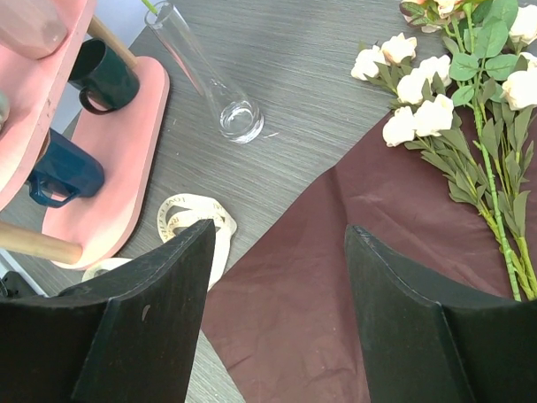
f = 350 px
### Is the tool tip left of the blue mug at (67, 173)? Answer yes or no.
No

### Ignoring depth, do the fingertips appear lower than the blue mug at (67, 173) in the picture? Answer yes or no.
Yes

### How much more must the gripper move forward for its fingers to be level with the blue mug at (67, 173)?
~0.241 meters

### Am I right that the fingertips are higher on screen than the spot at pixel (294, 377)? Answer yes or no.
Yes

